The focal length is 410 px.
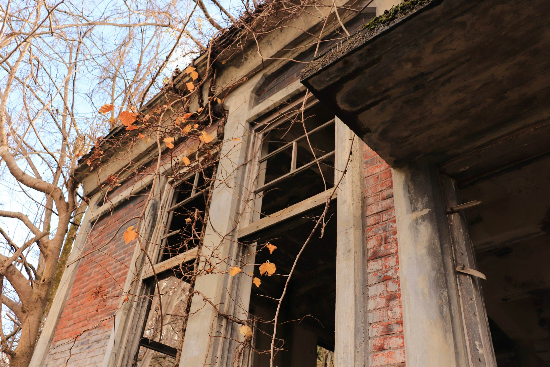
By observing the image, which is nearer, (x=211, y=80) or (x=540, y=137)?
(x=540, y=137)

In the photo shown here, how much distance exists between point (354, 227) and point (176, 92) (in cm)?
355

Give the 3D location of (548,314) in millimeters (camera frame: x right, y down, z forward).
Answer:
(3923, 1876, 5926)

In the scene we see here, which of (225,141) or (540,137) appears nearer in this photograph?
(540,137)

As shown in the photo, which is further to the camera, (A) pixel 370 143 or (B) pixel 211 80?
(B) pixel 211 80

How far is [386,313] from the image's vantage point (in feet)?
7.53

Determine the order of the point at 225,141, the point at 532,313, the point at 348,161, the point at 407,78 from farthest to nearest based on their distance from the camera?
the point at 532,313 > the point at 225,141 > the point at 348,161 > the point at 407,78

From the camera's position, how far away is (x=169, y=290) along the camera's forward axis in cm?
372

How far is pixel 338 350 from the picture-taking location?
2350mm

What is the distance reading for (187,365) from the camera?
10.3 ft

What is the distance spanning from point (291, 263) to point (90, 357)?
9.21 ft

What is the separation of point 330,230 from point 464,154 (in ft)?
8.61

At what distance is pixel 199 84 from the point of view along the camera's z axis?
492 cm

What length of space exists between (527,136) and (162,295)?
118 inches

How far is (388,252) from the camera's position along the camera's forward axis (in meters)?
2.49

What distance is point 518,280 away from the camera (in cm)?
560

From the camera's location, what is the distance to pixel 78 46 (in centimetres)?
722

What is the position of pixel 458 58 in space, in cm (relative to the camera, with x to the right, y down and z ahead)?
(86, -59, 194)

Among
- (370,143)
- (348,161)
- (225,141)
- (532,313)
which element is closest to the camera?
(370,143)

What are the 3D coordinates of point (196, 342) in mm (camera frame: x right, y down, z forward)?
(-612, 1238, 3205)

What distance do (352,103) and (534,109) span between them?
940mm

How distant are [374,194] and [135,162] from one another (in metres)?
4.12

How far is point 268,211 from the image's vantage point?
6.10 m
